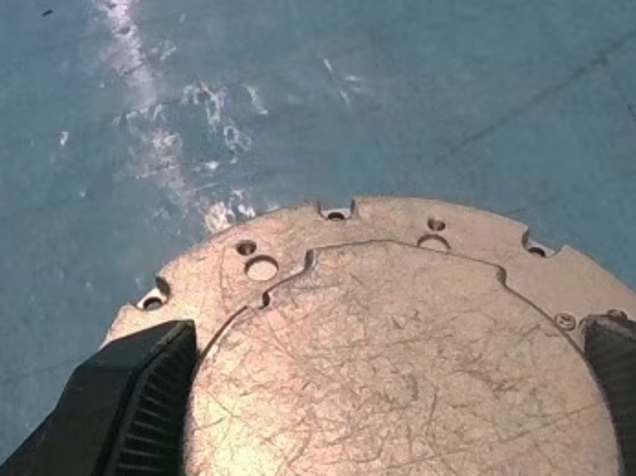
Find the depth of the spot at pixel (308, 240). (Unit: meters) 0.118
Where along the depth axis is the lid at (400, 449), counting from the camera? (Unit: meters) 0.087
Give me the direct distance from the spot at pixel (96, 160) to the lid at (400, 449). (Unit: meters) 0.130
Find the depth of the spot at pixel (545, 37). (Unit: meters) 0.215
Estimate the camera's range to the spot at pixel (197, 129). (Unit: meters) 0.195
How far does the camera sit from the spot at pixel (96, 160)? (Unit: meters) 0.188
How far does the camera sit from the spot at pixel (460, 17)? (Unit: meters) 0.222
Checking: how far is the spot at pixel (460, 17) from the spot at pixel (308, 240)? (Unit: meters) 0.131
